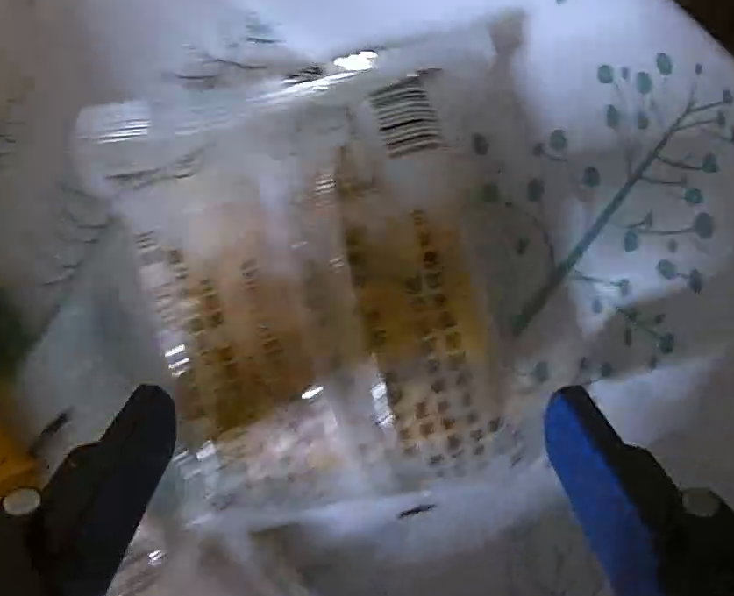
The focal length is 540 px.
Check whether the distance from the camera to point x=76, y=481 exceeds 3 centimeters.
Yep.
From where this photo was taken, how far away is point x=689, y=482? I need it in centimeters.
13.1
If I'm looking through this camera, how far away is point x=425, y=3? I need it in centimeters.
13.2
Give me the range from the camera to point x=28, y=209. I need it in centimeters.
17.6
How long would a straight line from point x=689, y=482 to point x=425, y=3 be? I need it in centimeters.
15.8
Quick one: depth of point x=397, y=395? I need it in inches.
4.7
